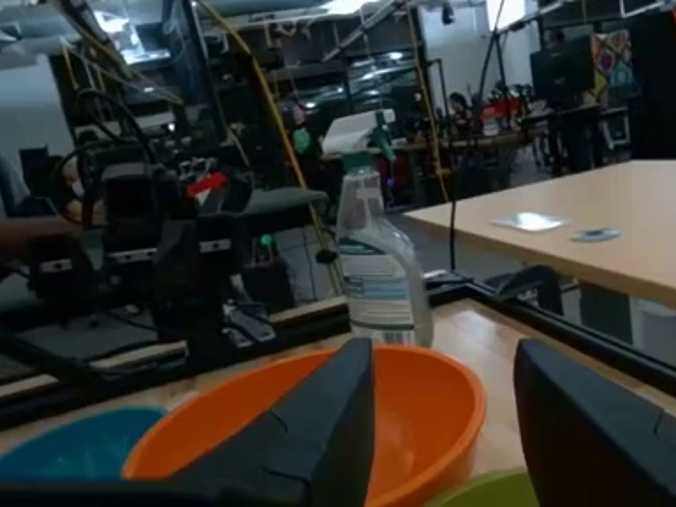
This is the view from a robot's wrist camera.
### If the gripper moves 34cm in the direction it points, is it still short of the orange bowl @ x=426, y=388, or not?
Nope

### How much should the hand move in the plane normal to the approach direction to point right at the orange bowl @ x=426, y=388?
1.9cm right; 17.6cm down

